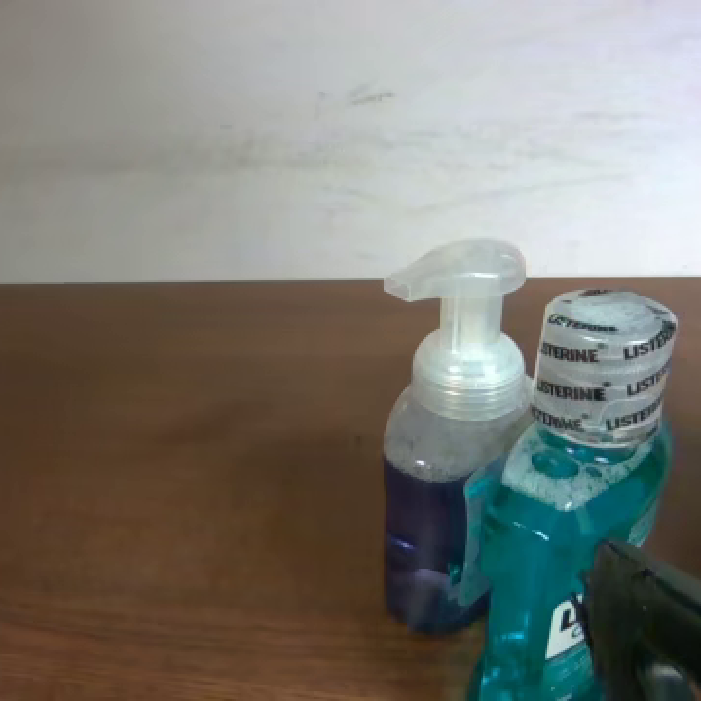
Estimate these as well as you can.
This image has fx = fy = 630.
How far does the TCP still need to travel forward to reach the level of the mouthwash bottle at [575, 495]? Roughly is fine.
The gripper's remaining advance to be level with the mouthwash bottle at [575, 495] is 6 cm.
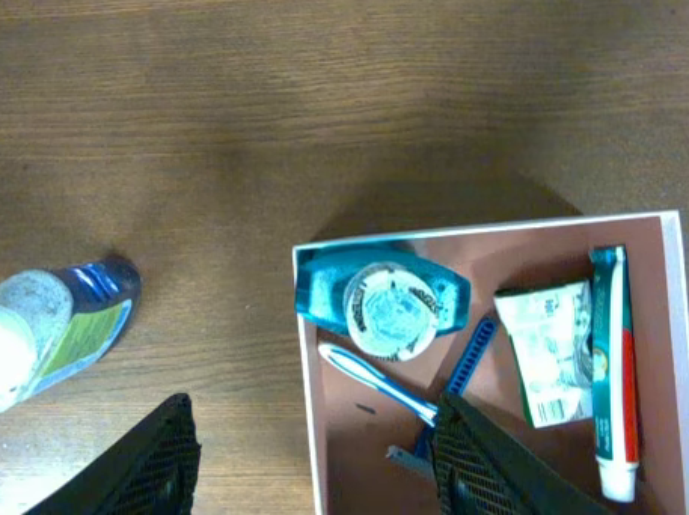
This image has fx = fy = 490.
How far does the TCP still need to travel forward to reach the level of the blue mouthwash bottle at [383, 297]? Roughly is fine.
The gripper's remaining advance to be level with the blue mouthwash bottle at [383, 297] is 7 cm.
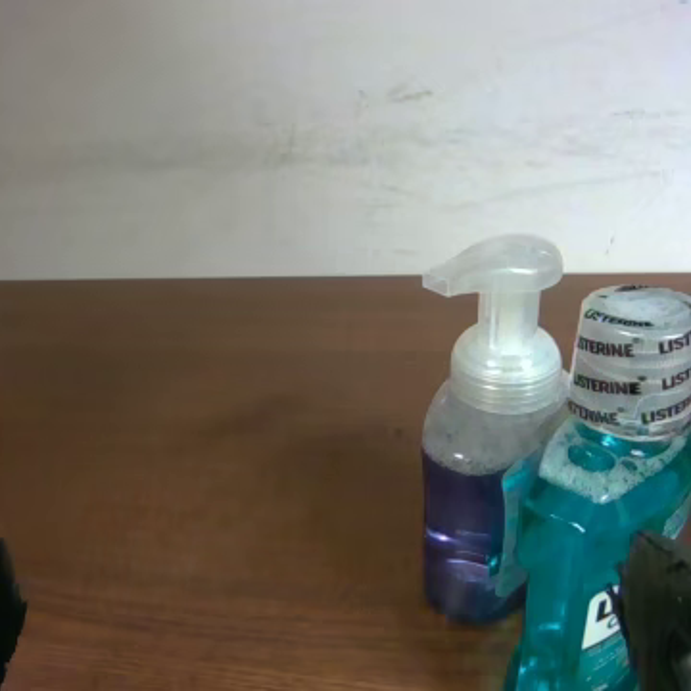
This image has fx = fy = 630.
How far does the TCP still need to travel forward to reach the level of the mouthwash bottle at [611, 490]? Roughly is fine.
The gripper's remaining advance to be level with the mouthwash bottle at [611, 490] is 6 cm.
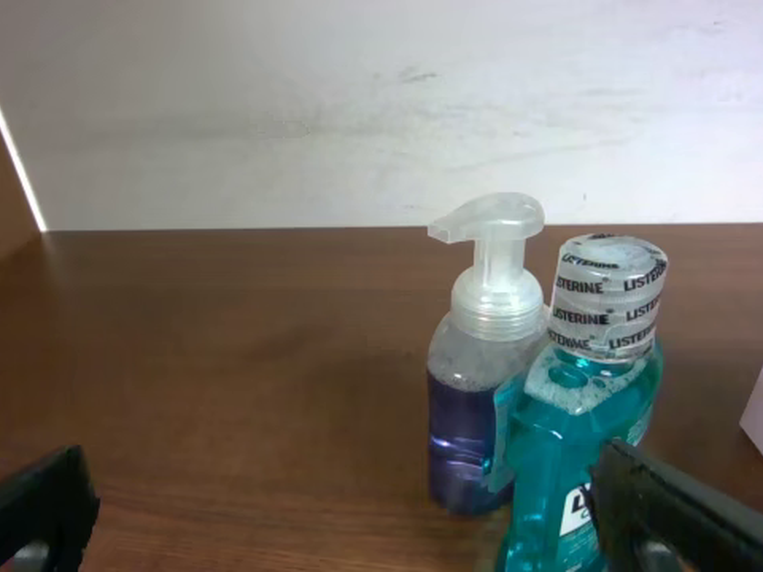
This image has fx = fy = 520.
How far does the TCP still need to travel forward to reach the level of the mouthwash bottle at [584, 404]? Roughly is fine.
The gripper's remaining advance to be level with the mouthwash bottle at [584, 404] is 6 cm.
